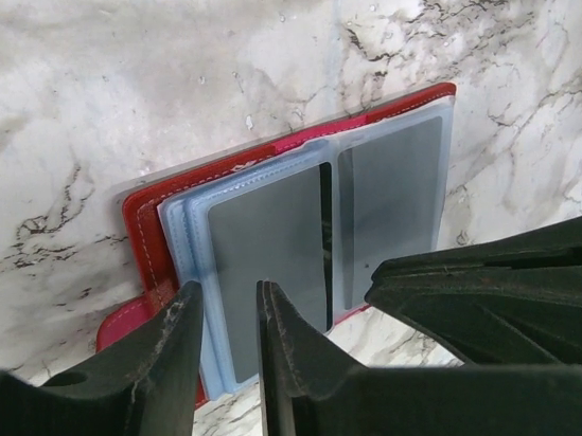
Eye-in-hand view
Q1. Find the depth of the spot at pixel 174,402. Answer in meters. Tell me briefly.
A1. It's 0.089 m away.

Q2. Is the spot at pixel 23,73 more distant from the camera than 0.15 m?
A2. No.

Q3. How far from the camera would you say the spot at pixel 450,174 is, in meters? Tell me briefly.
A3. It's about 0.247 m away.

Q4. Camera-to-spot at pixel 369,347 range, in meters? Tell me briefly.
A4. It's 0.266 m away.

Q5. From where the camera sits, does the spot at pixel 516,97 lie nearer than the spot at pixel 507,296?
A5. No.

